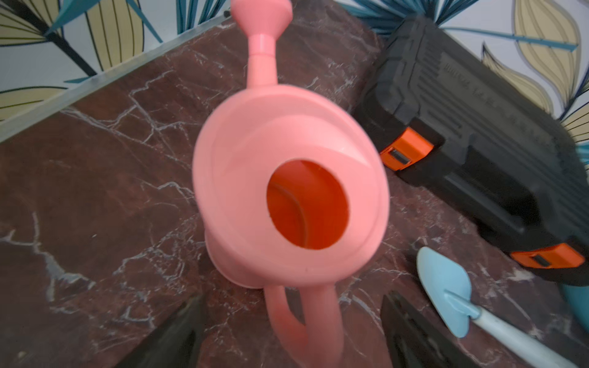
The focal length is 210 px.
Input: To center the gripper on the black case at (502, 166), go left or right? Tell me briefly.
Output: Right for the black case at (502, 166).
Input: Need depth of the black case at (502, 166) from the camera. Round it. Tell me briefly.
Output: Maybe 25 cm.
